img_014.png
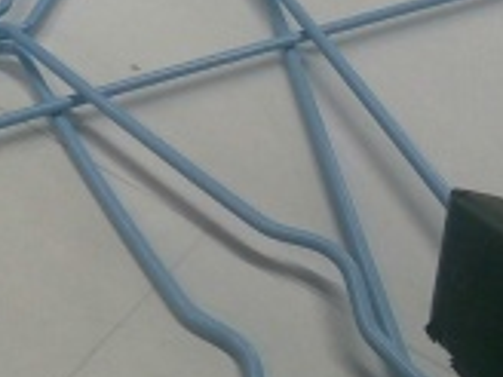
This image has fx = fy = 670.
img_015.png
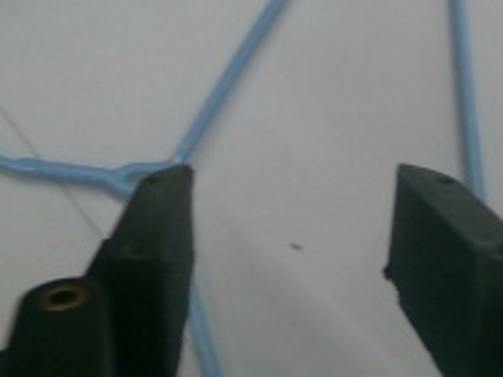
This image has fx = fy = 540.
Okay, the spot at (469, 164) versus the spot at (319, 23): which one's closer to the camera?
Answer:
The spot at (469, 164).
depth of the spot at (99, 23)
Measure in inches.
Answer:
8 inches.
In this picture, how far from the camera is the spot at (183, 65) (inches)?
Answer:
8 inches.
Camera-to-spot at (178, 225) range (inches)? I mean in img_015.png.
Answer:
3 inches.
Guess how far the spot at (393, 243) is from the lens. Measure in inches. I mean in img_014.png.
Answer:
8 inches.
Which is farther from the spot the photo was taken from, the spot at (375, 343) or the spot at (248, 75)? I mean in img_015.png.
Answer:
The spot at (248, 75).
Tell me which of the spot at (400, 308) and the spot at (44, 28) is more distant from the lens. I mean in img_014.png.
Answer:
The spot at (44, 28).
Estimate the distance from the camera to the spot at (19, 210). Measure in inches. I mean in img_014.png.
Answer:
8 inches.
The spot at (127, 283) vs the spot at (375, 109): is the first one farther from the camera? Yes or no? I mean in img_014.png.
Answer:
No.
